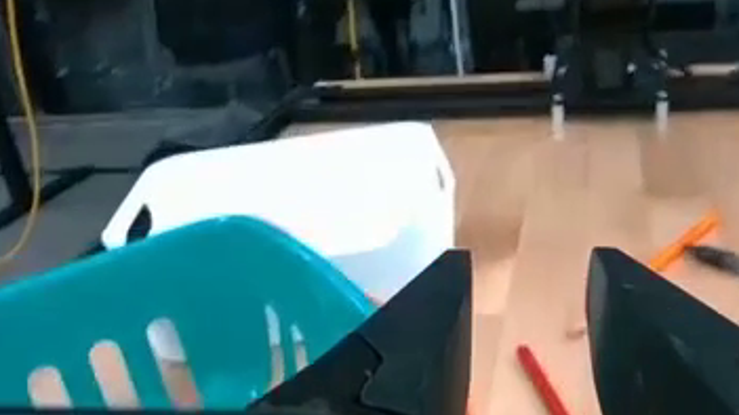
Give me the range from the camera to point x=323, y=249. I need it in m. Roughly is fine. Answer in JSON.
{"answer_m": 0.40}
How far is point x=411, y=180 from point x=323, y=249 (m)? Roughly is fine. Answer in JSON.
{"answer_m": 0.11}
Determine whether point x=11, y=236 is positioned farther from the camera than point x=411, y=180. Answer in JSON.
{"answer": true}
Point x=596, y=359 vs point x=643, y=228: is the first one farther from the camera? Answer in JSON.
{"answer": false}
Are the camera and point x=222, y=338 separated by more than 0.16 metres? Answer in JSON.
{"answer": true}
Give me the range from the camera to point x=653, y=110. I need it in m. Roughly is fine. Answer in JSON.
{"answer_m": 0.68}
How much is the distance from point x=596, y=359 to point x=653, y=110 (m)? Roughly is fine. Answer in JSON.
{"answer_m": 0.65}
